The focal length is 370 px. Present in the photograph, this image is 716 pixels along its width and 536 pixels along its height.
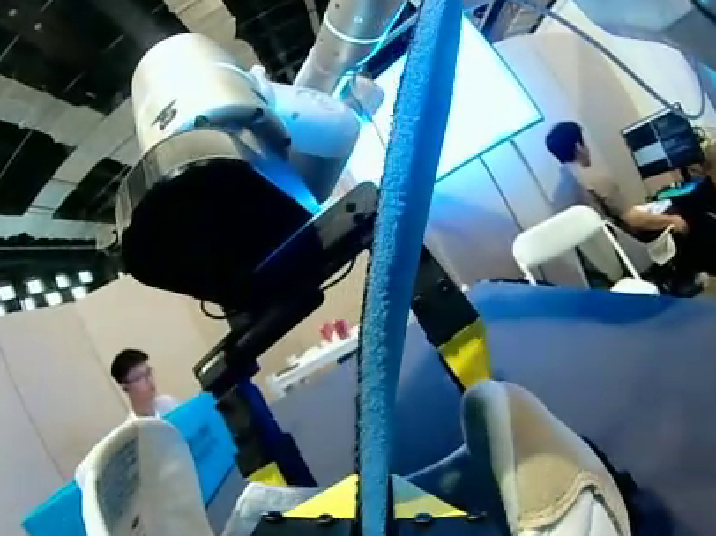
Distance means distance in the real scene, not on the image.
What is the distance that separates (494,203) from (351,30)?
1768mm

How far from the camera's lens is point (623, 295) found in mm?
369

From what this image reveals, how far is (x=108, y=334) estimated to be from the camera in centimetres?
218.2

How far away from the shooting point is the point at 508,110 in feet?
4.981

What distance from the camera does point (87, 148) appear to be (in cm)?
375.9

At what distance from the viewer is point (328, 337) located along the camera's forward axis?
78.54 inches

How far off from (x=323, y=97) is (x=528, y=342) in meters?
0.357

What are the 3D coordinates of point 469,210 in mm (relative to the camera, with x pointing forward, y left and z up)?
(2073, -636, 345)

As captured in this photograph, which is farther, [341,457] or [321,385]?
[321,385]

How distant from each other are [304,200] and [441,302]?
0.082 m

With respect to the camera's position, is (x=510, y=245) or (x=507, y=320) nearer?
(x=507, y=320)

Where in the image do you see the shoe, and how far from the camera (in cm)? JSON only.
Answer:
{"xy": [565, 528], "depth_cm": 6.0}

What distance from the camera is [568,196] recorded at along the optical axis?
1678 millimetres

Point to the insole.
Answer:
(390, 346)

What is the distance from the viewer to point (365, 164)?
2040mm

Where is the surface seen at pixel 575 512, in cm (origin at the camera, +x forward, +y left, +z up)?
(6.2, -5.1, -5.5)

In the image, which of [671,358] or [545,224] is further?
[545,224]

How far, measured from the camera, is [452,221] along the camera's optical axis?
2101mm

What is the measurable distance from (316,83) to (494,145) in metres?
1.303
